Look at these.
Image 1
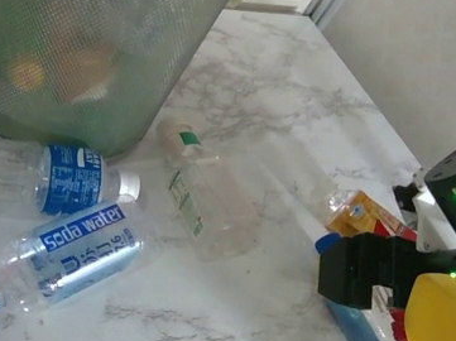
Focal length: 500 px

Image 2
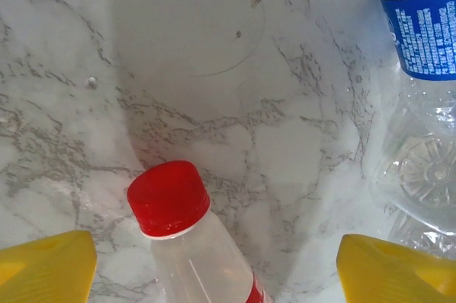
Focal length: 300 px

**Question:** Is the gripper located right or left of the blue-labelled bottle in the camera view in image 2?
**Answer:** left

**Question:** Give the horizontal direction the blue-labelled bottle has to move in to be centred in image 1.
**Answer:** right

